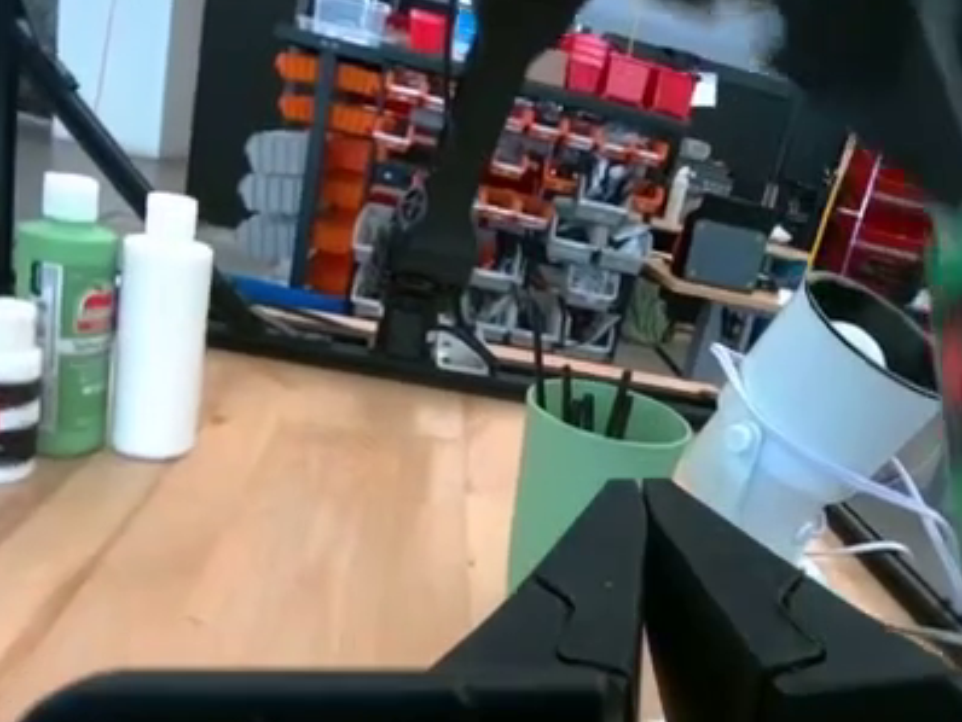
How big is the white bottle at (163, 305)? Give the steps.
Physical size ~ 16.4 cm
Edge pixels: (154, 458), (171, 193)
Size in the image = sqrt((171 - 154)**2 + (458 - 193)**2) = 266 px
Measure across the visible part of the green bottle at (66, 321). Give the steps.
Physical size ~ 16.5 cm
Edge pixels: (66, 175), (66, 455)
Size in the image = 455 - 175 = 280 px
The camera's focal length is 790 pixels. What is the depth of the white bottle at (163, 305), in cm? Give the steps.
Depth = focal length * physical size / size in the image = 790 * 16.4 / 266 = 48.7 cm
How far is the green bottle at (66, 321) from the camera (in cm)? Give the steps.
Depth = focal length * physical size / size in the image = 790 * 16.5 / 280 = 46.6 cm
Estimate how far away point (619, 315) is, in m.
2.363
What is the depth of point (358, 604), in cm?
40.7
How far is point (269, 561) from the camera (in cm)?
42.3
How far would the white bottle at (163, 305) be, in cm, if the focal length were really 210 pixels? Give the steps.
Depth = focal length * physical size / size in the image = 210 * 16.4 / 266 = 12.9 cm
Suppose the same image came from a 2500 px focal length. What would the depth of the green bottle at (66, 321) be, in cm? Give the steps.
Depth = focal length * physical size / size in the image = 2500 * 16.5 / 280 = 147.3 cm
